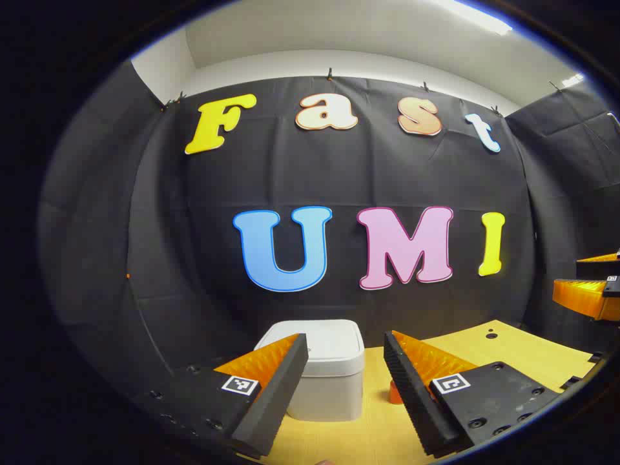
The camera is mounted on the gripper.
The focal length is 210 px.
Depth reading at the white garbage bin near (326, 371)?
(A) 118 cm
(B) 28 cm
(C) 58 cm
B
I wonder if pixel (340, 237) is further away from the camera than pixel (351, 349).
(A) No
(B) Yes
B
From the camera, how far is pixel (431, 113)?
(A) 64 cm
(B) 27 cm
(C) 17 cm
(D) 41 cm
A
